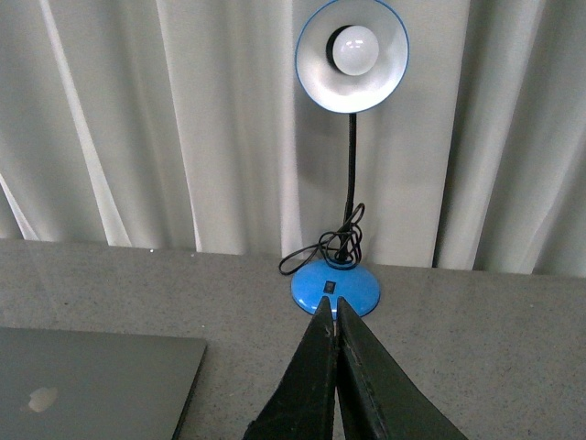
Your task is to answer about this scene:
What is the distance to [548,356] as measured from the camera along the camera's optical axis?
0.468m

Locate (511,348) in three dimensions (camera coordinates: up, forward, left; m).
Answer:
(-0.164, 0.478, -0.288)

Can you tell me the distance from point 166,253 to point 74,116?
0.871 ft

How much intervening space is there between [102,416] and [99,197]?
384 millimetres

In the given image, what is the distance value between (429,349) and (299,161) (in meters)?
0.320

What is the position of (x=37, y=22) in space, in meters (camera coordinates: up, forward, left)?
(0.289, 0.517, 0.367)

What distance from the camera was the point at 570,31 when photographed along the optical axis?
0.456m

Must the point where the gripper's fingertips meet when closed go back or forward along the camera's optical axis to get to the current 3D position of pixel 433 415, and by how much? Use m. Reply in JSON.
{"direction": "back", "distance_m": 0.039}

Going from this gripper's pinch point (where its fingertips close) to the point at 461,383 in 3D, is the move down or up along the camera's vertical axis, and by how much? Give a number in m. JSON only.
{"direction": "down", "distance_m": 0.167}

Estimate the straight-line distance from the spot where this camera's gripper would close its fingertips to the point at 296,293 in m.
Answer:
0.461

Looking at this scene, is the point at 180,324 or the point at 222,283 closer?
the point at 180,324

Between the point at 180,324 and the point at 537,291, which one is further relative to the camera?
the point at 537,291

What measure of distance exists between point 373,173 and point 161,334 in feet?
1.268

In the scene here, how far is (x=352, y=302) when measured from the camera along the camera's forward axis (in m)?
0.526

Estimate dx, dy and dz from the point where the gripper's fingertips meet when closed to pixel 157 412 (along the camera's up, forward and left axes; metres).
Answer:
(-0.176, 0.281, 0.152)

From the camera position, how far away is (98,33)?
506mm

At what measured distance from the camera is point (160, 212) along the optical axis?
0.680m

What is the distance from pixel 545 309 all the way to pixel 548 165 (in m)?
0.215

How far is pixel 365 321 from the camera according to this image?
51.9 cm

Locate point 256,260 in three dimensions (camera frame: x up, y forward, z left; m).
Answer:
(-0.064, 0.649, 0.065)

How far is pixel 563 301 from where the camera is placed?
1.842 ft

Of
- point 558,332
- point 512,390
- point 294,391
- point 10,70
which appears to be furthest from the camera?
point 10,70

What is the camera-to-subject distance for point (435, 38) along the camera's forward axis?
1.501 feet

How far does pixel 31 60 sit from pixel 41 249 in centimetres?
33.1

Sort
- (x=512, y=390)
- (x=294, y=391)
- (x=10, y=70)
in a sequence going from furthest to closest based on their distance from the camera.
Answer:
(x=10, y=70), (x=512, y=390), (x=294, y=391)

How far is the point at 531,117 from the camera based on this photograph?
52.0 cm

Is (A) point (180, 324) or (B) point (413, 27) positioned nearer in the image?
(B) point (413, 27)
